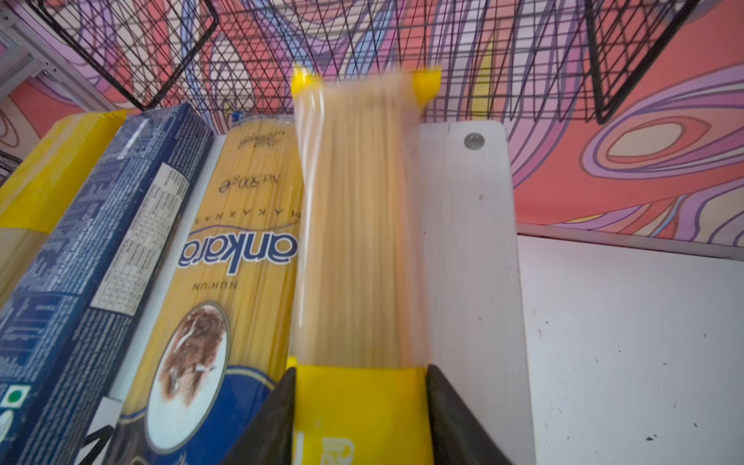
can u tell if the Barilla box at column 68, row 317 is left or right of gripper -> Left
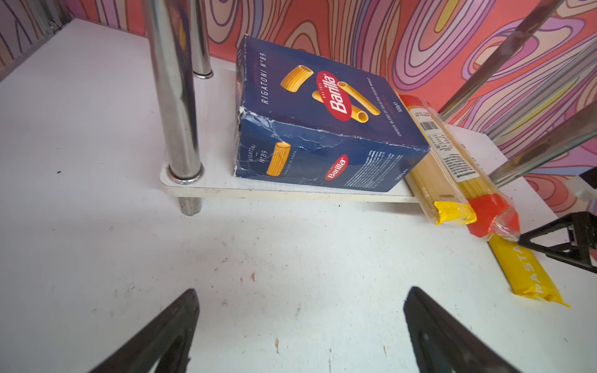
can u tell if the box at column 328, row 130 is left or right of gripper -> Right
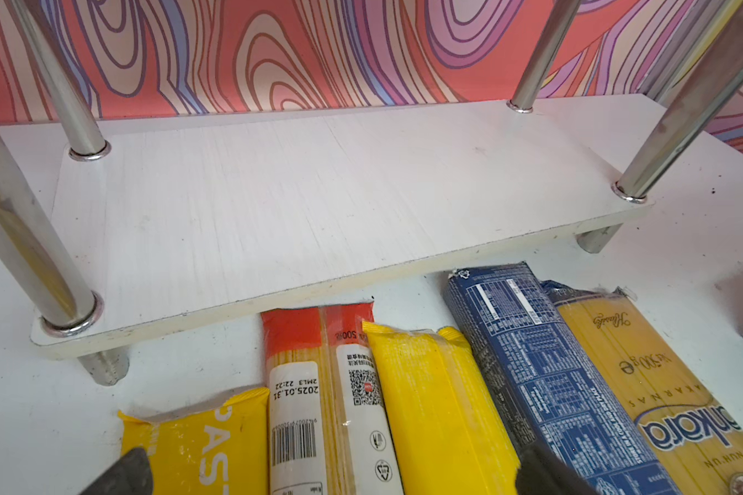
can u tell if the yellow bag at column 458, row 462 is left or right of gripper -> Right
